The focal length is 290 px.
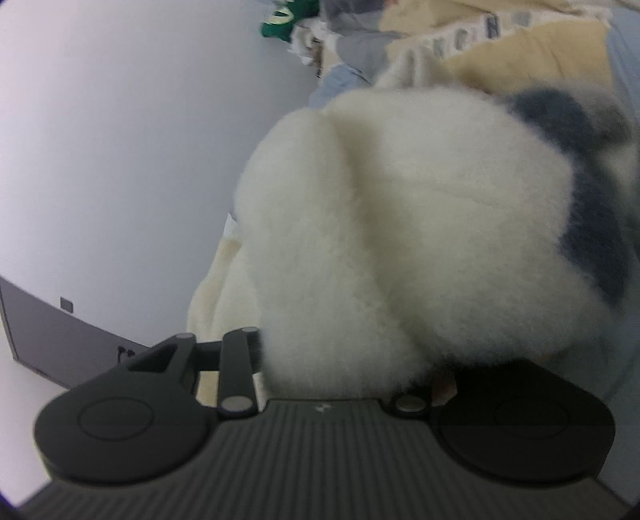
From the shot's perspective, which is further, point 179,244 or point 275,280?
point 179,244

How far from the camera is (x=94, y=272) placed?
1.103 m

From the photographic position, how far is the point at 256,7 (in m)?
0.763

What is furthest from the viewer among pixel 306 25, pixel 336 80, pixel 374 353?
pixel 306 25

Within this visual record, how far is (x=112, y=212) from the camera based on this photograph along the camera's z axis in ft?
3.279

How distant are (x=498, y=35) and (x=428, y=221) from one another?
6.56 inches

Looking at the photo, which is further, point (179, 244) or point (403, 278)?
point (179, 244)

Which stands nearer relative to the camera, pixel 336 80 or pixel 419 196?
pixel 419 196

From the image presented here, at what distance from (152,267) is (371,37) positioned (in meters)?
1.247

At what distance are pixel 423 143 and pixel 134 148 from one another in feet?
3.854

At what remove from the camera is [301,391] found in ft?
0.244

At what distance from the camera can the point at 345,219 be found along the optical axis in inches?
2.88

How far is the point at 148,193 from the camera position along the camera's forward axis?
100.8 cm

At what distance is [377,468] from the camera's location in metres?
0.039

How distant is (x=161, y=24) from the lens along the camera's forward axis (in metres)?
0.697

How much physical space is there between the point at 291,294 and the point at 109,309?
5.249 ft

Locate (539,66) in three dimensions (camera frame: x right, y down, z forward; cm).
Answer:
(11.3, -9.8, 10.0)

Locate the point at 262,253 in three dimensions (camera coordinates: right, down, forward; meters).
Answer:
(-0.017, -0.001, 0.084)

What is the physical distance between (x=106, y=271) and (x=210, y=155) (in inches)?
29.64

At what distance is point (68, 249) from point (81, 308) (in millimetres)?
368

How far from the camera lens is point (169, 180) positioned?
100.6 centimetres

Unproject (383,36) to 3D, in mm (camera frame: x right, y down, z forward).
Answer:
(65, -235, 252)

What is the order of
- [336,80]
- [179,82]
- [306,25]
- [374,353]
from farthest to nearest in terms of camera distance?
[179,82] → [306,25] → [336,80] → [374,353]
